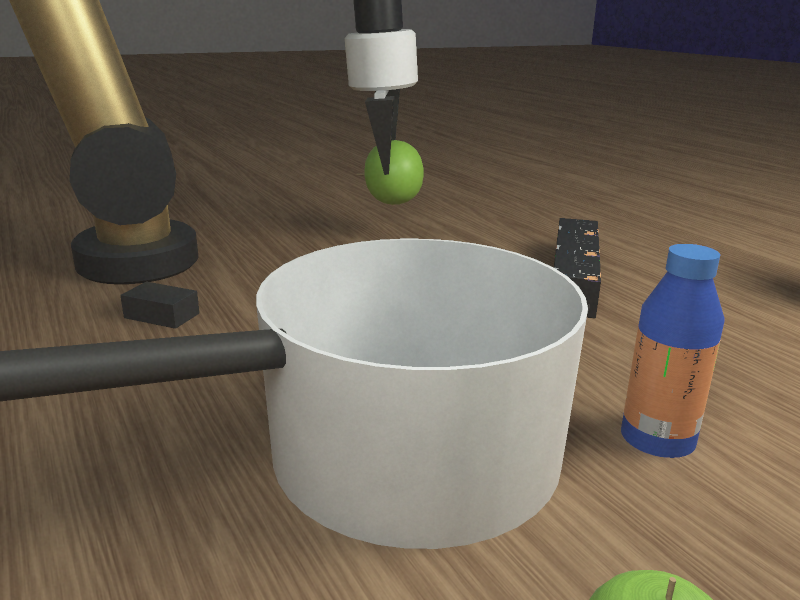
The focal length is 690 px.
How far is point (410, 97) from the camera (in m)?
2.123
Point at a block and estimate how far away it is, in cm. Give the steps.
Pixel: (160, 304)
Edge pixels: (121, 297), (198, 311)
Apparent span = sqrt((198 - 121)^2 + (311 - 297)^2) = 78 px
True span ≈ 7.1 cm
Distance from the camera = focal length * true span / apparent span = 690 * 7.1 / 78 = 62.8 cm
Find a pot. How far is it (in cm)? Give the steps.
Pixel: (383, 419)
Edge pixels: (111, 342), (569, 417)
Apparent span = sqrt((569 - 111)^2 + (417 - 342)^2) = 464 px
True span ≈ 25.1 cm
Distance from the camera = focal length * true span / apparent span = 690 * 25.1 / 464 = 37.3 cm
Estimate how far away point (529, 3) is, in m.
4.468
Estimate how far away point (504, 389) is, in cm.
35.0
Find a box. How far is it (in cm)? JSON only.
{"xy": [580, 258], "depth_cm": 70.3}
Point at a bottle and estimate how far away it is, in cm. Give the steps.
Pixel: (674, 355)
Edge pixels: (654, 455), (696, 245)
Apparent span = sqrt((696 - 654)^2 + (455 - 245)^2) = 214 px
True span ≈ 14.3 cm
Distance from the camera = focal length * true span / apparent span = 690 * 14.3 / 214 = 46.1 cm
